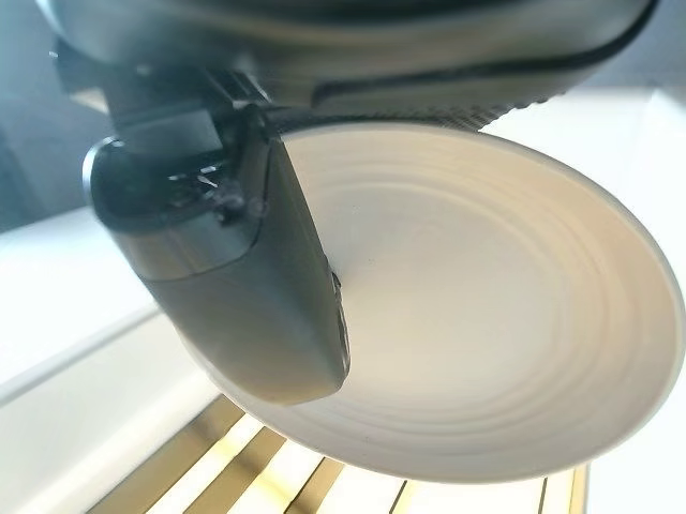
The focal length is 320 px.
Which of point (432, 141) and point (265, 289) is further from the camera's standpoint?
point (432, 141)

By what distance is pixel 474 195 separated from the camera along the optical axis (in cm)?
10.8

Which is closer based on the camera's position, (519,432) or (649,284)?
(649,284)

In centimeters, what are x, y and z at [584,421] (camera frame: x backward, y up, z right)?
(-13.9, -6.6, 10.4)

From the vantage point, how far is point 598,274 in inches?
4.34

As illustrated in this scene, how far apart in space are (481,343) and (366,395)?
0.233 feet

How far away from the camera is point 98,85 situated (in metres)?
0.045

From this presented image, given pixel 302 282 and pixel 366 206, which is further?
pixel 366 206

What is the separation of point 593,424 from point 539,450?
29 millimetres

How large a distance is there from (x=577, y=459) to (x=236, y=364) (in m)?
0.157

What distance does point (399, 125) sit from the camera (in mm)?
83

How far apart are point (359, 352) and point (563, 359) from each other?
0.090 meters

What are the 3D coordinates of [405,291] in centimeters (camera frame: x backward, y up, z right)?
(-14.6, -1.1, 2.8)

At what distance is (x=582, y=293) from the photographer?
0.120m

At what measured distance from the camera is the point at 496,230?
0.117 metres

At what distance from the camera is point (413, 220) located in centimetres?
12.6

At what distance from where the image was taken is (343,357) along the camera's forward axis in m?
0.093

